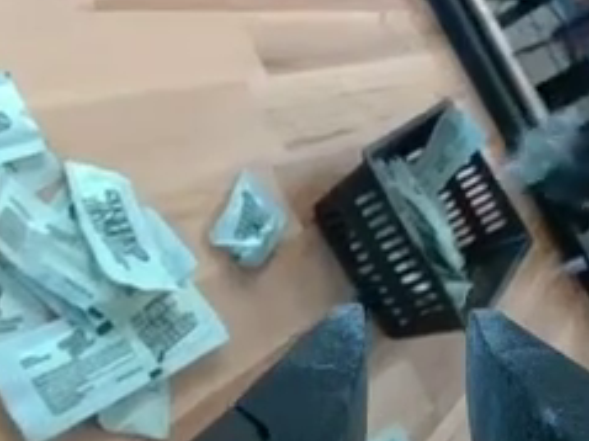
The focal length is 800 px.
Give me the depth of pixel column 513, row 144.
74.5 cm

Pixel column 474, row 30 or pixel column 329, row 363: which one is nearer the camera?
pixel column 329, row 363

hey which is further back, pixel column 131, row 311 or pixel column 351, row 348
pixel column 131, row 311

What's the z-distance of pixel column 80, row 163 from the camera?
33.1 cm

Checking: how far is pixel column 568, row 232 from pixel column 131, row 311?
52.0 cm

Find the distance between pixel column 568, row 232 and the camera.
72.5 cm

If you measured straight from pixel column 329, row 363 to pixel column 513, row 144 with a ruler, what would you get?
69.1 cm

